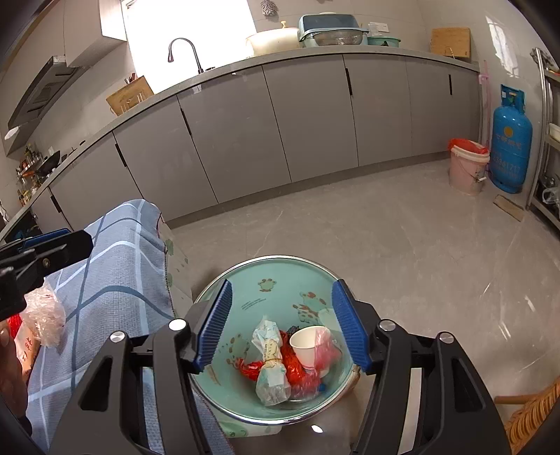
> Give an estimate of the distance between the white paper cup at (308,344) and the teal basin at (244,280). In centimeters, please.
about 15.3 centimeters
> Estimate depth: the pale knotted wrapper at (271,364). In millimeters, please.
about 288 millimeters
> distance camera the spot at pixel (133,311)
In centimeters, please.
about 17.5 centimeters
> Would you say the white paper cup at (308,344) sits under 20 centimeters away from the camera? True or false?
false
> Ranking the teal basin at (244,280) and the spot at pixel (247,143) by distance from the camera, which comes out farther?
the spot at pixel (247,143)
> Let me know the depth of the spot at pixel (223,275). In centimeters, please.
about 29.4 centimeters
